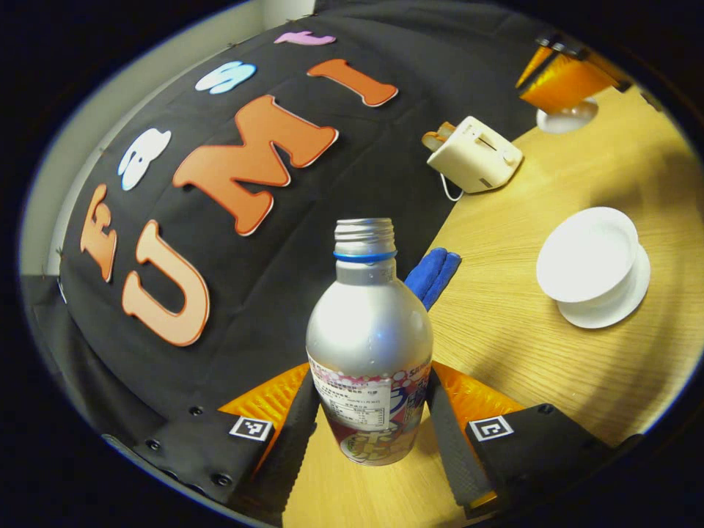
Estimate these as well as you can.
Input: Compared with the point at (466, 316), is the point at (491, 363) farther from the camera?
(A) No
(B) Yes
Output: (A)
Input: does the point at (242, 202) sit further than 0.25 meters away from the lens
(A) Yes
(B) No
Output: (A)
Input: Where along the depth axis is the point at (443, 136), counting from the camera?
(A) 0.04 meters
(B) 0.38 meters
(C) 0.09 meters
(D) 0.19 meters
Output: (B)
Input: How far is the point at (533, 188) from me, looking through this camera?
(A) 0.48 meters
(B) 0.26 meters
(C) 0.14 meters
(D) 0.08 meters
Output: (B)
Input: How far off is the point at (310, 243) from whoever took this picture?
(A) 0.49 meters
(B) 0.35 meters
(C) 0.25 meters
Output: (A)
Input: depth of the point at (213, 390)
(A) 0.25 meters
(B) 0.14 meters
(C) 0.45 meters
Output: (C)
